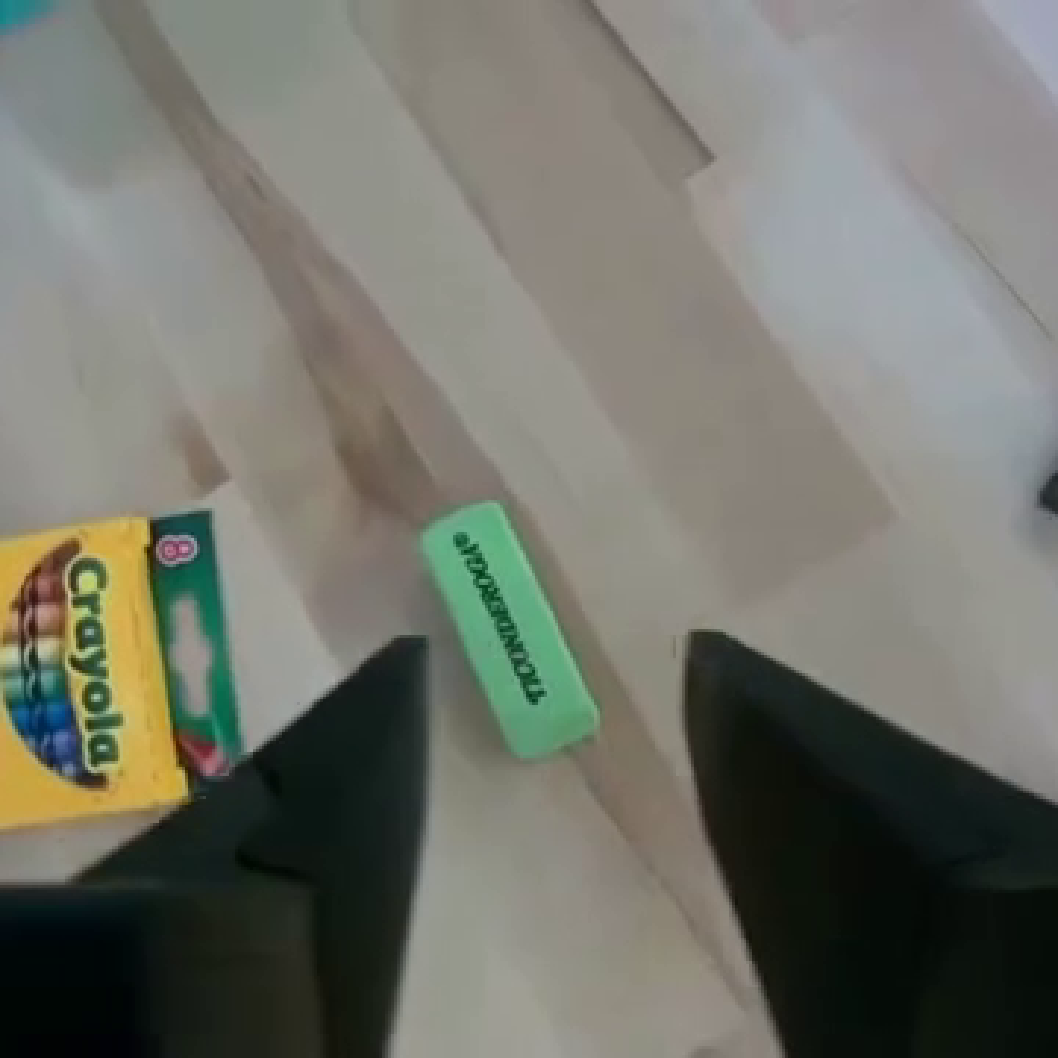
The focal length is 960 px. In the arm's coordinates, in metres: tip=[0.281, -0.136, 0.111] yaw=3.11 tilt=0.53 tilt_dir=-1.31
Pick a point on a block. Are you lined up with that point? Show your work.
Block: pixel (509, 630)
Going straight down, the gripper lands at: (610, 676)
Error right in the image ≈ -0.022 m
Error up in the image ≈ 0.010 m
Image right, in the arm's axes = (cos(yaw), sin(yaw)) = (cos(3.11), sin(3.11)) = (-1.000, 0.032)
Image up, in the arm's axes = (-sin(yaw), cos(yaw)) = (-0.032, -1.000)
Move = error right · image right + error up · image up = -0.022 · (-1.000, 0.032) + 0.010 · (-0.032, -1.000) = (0.022, -0.011) m
New position = tip + move = (0.281, -0.136) + (0.022, -0.011) = (0.303, -0.147) m
Distance to move = √(0.022² + (-0.011)²) = 0.025 m
Lined up (within 0.02 m)? 0.025 ≥ 0.02, so no
